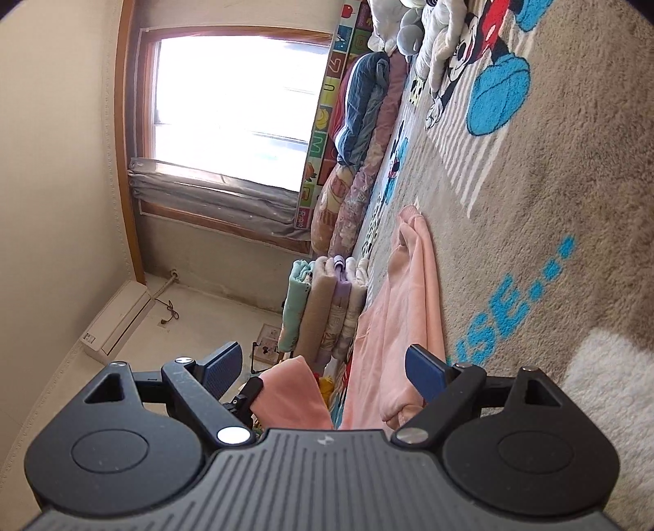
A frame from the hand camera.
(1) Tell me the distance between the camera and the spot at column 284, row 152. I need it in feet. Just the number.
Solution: 6.4
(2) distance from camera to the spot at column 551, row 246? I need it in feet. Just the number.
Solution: 0.4
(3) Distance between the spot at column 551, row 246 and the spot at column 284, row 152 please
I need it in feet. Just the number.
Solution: 6.7
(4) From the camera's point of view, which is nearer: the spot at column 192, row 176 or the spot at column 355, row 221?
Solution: spot at column 355, row 221
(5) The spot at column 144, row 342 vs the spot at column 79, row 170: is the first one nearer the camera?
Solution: No
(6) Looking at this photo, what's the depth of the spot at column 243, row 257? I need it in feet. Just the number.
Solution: 8.2
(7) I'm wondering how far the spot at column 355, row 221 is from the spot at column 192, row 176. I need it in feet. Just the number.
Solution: 4.2
